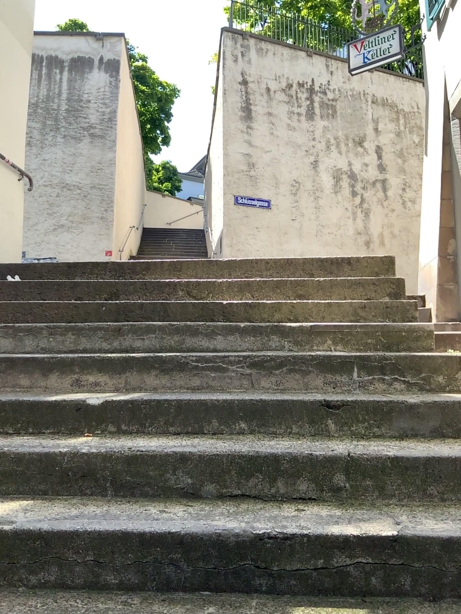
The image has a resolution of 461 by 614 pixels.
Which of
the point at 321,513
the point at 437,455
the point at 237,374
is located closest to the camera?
the point at 321,513

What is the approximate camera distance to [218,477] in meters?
1.74

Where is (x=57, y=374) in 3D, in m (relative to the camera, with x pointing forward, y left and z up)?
(2.38, 0.81, -0.32)

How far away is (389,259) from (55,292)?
7.28 ft

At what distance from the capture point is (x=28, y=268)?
12.1 ft

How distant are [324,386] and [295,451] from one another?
0.45 m

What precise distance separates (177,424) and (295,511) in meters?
0.63

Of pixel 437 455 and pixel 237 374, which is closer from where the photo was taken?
pixel 437 455

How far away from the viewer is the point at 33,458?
5.92 ft

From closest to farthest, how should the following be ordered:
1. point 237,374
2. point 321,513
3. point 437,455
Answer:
1. point 321,513
2. point 437,455
3. point 237,374

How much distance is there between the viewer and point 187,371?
237 cm

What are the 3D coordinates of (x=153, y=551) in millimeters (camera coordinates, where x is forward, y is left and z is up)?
(1420, 215, -682)

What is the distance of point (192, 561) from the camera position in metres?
1.41

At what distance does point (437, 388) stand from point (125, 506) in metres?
1.36

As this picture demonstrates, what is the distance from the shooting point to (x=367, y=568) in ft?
4.54

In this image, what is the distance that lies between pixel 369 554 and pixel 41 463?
112 cm

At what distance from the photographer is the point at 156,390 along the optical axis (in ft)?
7.21

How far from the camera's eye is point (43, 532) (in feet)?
4.73

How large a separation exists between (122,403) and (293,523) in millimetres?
942

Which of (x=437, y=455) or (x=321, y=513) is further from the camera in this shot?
(x=437, y=455)

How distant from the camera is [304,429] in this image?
6.45 ft

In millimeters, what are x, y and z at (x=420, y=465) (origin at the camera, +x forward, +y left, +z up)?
(1739, -639, -543)
